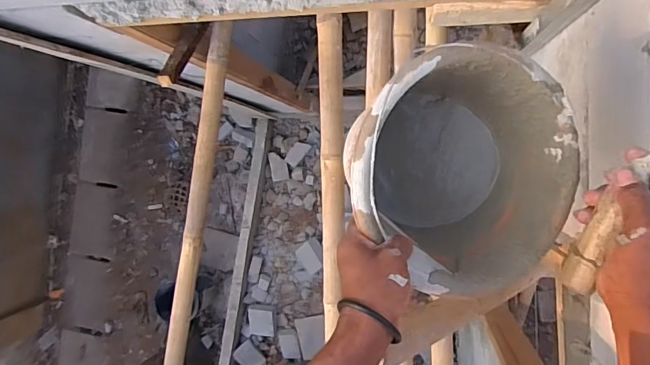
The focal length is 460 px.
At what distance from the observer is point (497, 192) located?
0.577m

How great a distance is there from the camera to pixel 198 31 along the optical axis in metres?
1.232

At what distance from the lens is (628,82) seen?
23.91 inches

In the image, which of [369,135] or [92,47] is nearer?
[369,135]

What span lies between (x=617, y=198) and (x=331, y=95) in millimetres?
822

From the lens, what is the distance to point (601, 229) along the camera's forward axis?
41.8cm

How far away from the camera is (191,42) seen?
3.963 ft

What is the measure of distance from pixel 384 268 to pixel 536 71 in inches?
9.89

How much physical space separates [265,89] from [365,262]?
5.660 feet

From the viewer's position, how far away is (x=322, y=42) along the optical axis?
1.145 metres

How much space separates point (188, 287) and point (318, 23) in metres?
0.842

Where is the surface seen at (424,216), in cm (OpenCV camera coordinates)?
(12.7, 4.3, 59.4)

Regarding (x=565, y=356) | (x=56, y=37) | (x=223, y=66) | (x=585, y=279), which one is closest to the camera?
(x=585, y=279)

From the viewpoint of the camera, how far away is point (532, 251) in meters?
0.508

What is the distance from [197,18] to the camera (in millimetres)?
918

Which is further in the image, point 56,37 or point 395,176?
point 56,37

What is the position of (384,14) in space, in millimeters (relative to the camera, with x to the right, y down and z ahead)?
(141, -399, 1101)

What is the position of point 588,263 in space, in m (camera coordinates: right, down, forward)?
(0.242, 0.075, 0.425)

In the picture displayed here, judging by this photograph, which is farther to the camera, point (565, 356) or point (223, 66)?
point (223, 66)

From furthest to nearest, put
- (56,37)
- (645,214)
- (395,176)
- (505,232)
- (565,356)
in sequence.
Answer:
1. (56,37)
2. (565,356)
3. (395,176)
4. (505,232)
5. (645,214)

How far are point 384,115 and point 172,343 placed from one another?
1218 mm

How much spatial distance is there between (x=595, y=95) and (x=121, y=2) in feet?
2.789

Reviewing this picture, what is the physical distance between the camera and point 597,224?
42.1 cm
